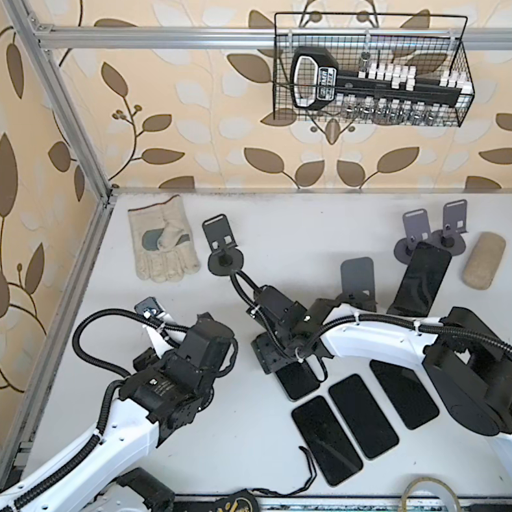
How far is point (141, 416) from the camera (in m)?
0.549
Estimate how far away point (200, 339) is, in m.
0.628
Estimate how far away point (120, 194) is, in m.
1.243
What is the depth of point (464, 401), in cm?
52.0
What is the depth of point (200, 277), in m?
1.075
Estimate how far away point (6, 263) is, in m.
0.879
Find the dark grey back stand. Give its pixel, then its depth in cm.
(226, 258), 109.7 cm
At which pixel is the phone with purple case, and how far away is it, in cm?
(316, 424), 86.6 cm
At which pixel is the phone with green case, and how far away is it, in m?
(352, 396), 0.889 m
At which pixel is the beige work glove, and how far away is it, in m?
(161, 233), 1.124 m
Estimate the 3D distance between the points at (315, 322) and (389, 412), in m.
0.302
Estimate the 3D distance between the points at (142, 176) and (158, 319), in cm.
64.1
